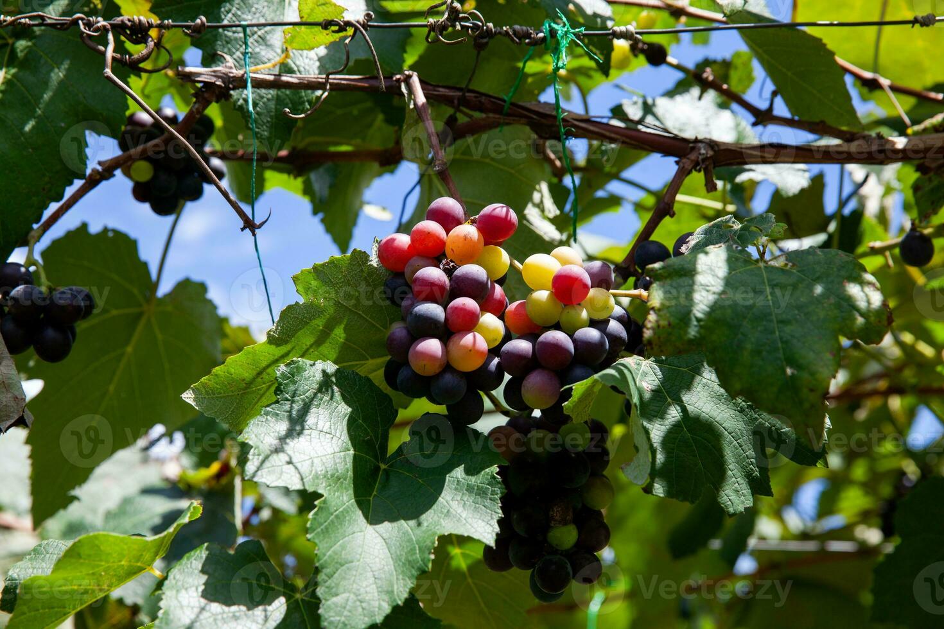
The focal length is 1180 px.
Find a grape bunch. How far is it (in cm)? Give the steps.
Location: (449, 307)
Opposite edges: (447, 416), (455, 201)
Size in pixels = sqrt((455 - 447)^2 + (416 - 201)^2) = 215 px
Real size ≈ 10.6 cm
Distance = focal length * real size / size in pixels = 1180 * 10.6 / 215 = 58.2 cm
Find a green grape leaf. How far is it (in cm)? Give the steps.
Location: (113, 363)
Opposite edges: (37, 524), (148, 269)
Size in pixels = sqrt((148 - 37)^2 + (524 - 269)^2) = 278 px
Real size ≈ 19.2 cm
Distance = focal length * real size / size in pixels = 1180 * 19.2 / 278 = 81.5 cm
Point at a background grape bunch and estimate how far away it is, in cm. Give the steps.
Location: (168, 163)
Opposite edges: (142, 112), (183, 205)
Size in pixels = sqrt((183 - 142)^2 + (205 - 112)^2) = 102 px
Real size ≈ 6.7 cm
Distance = focal length * real size / size in pixels = 1180 * 6.7 / 102 = 77.5 cm
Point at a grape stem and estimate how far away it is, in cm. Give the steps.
Location: (429, 132)
Opposite edges: (407, 72), (467, 215)
Size in pixels = sqrt((467 - 407)^2 + (215 - 72)^2) = 155 px
Real size ≈ 8.5 cm
Distance = focal length * real size / size in pixels = 1180 * 8.5 / 155 = 64.7 cm
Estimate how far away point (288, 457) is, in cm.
55.2
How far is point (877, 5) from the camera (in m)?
0.939
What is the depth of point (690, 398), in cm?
57.9
